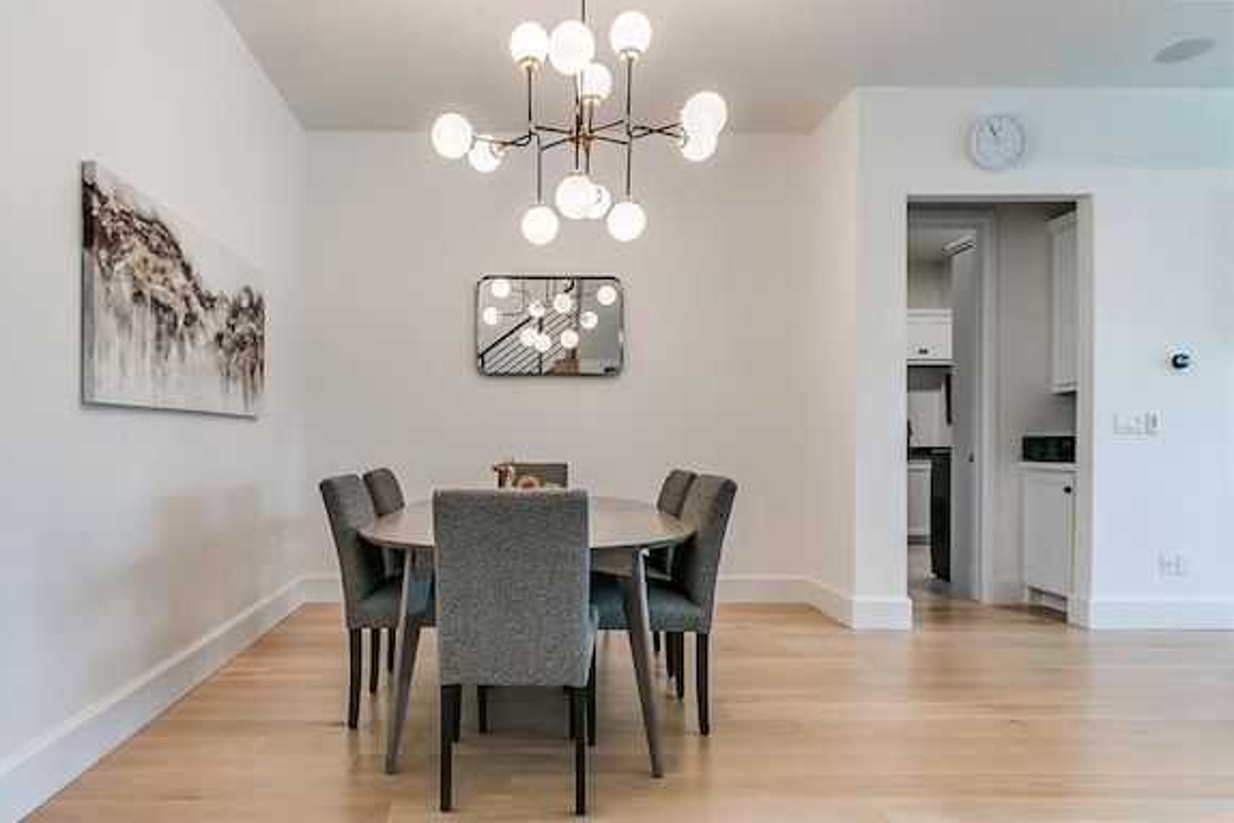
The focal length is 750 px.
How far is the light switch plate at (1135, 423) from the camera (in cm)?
397.7
